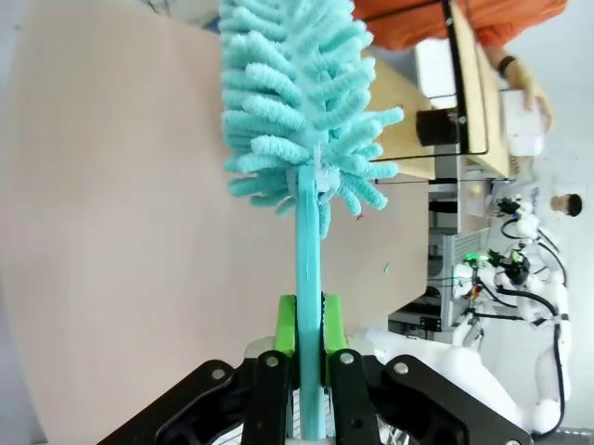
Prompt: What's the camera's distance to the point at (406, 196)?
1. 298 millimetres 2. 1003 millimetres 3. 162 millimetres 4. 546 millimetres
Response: 2. 1003 millimetres

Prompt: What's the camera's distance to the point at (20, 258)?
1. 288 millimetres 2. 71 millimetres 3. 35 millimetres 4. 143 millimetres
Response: 1. 288 millimetres

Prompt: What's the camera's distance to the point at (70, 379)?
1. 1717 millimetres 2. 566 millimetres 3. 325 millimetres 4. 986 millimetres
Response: 3. 325 millimetres

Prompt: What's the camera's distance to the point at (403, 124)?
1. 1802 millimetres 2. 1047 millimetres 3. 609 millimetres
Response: 3. 609 millimetres

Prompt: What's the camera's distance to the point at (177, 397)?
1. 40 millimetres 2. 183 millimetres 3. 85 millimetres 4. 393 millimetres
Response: 3. 85 millimetres

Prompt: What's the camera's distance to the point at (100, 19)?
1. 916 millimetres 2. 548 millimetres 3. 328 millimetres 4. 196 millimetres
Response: 3. 328 millimetres

